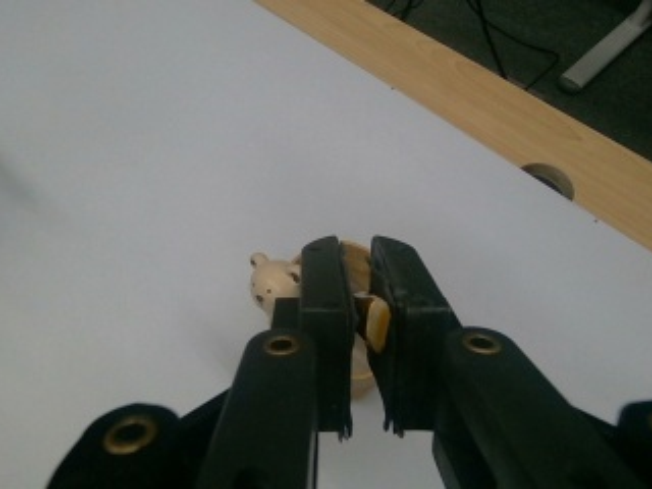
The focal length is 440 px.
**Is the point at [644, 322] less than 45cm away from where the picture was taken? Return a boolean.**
True

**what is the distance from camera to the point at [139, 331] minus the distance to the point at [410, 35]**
Just about -15.7cm.

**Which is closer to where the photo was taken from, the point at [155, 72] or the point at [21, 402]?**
I'd say the point at [21, 402].

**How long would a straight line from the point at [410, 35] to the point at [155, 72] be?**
I'd say 25.7cm.

